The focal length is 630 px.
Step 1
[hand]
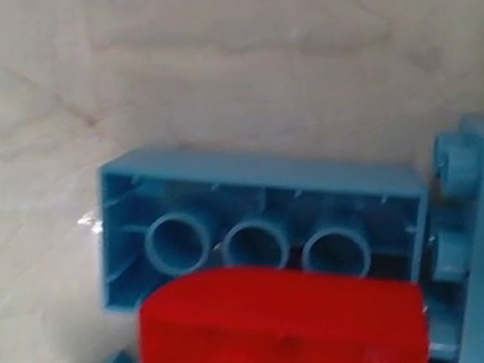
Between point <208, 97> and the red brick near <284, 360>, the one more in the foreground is the red brick near <284, 360>.
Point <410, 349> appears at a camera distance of 10 centimetres.
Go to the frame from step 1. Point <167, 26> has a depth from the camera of 14 centimetres.
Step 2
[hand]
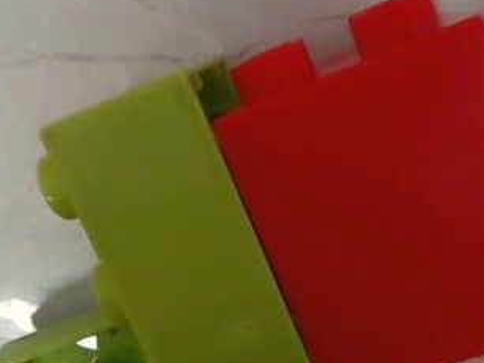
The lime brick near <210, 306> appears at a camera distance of 7 centimetres.
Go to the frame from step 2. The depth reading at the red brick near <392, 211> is 7 centimetres.
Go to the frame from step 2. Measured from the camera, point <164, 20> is 10 centimetres away.
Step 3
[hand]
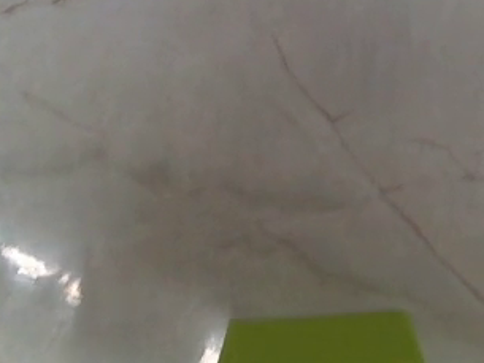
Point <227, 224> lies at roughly 11 centimetres from the camera.
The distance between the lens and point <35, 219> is 11 centimetres.
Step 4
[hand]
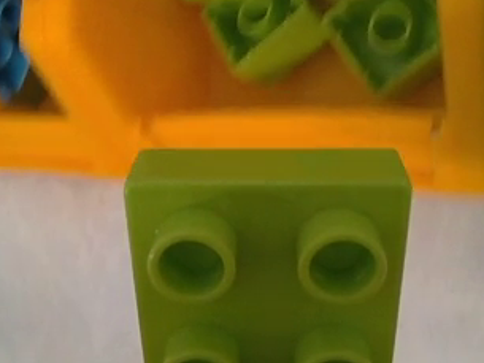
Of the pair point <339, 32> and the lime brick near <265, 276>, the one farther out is point <339, 32>.
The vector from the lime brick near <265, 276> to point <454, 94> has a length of 9 centimetres.
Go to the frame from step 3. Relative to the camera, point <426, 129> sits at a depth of 10 centimetres.
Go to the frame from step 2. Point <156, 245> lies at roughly 7 centimetres from the camera.
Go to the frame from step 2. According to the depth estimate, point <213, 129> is 7 centimetres from the camera.
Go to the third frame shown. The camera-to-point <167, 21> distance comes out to 10 centimetres.
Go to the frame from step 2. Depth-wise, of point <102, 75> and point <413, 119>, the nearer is point <413, 119>.
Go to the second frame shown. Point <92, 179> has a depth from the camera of 7 centimetres.
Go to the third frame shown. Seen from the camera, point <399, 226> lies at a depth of 10 centimetres.
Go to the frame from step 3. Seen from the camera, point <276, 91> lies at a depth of 10 centimetres.
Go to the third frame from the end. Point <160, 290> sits 7 centimetres from the camera.
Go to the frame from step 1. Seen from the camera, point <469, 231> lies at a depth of 11 centimetres.
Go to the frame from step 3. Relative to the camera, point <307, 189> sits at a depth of 10 centimetres.
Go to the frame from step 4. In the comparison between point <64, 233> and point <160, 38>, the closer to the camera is point <160, 38>.
